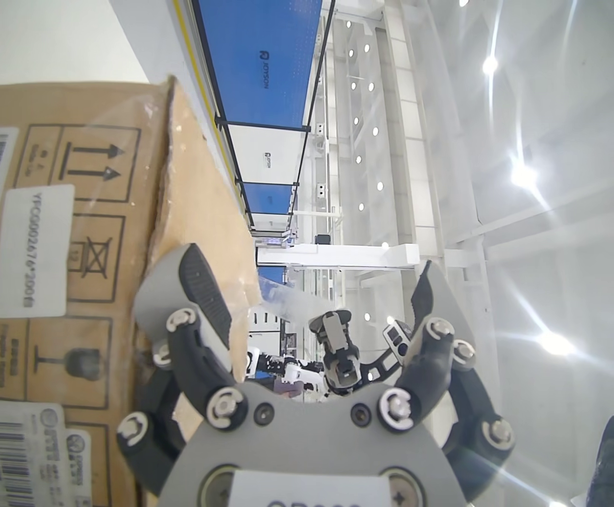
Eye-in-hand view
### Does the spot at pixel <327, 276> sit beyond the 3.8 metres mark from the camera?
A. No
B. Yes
B

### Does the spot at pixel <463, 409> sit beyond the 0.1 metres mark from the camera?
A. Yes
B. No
B

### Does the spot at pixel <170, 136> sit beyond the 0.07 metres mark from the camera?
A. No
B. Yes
B

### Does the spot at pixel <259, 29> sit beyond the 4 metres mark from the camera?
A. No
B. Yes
A

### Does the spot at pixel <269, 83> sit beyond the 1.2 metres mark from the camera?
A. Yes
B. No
A

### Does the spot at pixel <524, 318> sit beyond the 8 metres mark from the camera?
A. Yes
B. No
B

